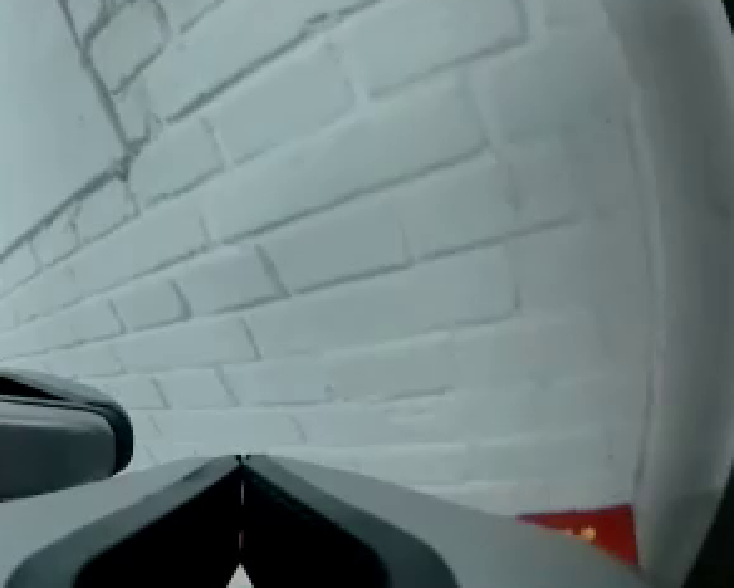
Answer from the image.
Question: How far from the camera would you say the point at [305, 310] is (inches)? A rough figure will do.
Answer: 13 in.

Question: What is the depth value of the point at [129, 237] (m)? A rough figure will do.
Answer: 0.35 m.

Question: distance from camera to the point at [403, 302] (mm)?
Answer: 318 mm.

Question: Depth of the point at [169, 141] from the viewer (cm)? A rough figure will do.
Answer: 29 cm.

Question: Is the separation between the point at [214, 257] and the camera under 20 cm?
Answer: No.

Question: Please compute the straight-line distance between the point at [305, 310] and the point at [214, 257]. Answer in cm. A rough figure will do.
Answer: 10 cm.

